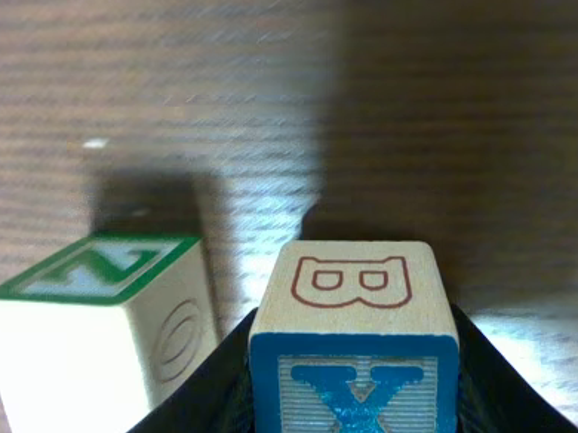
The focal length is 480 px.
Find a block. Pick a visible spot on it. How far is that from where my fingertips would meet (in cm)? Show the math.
Where the fingertips would meet: at (345, 346), depth ≈ 9.5 cm
Block: at (353, 335), depth ≈ 7.2 cm
Forward = object depth − fingertip depth = 7.2 − 9.5 = -2.3 cm
Right of the fingertips ≈ 0.1 cm
Down from the fingertips ≈ -1.0 cm
Total distance = √(forward² + right² + down²) = √((-2.3)² + 0.1² + (-1.0)²) = 2.5 cm
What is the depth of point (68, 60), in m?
0.101
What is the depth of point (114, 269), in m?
0.093
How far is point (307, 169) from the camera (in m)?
0.096
